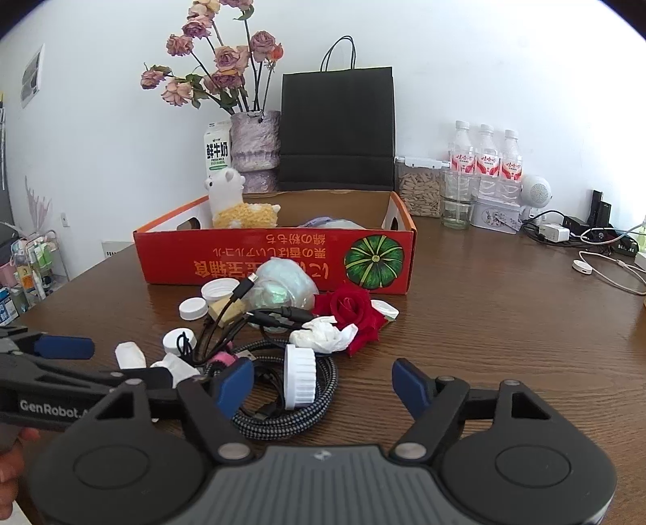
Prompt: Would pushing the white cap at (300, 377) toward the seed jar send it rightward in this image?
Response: yes

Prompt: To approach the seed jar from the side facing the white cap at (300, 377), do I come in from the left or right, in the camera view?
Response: left

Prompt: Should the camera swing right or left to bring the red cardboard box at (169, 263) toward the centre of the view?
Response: left

